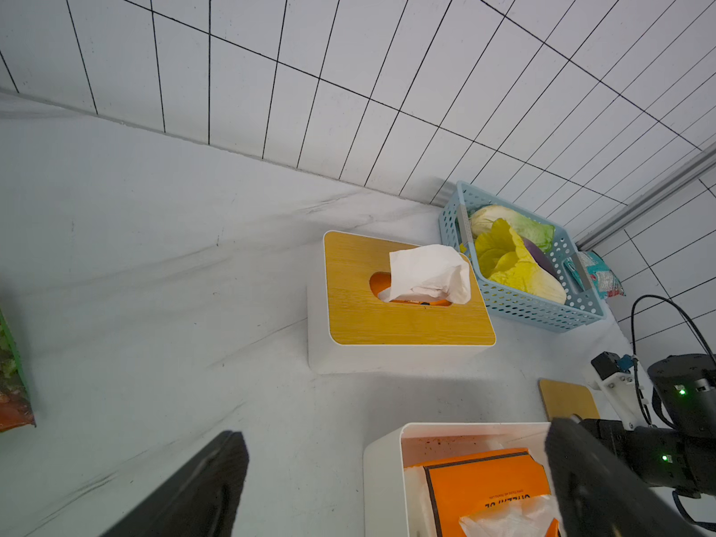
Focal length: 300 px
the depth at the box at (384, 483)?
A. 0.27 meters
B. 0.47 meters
A.
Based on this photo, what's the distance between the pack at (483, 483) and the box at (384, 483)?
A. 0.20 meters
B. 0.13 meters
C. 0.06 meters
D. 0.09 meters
D.
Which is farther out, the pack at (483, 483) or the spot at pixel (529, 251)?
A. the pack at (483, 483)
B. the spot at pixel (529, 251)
B.
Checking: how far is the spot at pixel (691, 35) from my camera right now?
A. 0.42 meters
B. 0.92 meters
A.
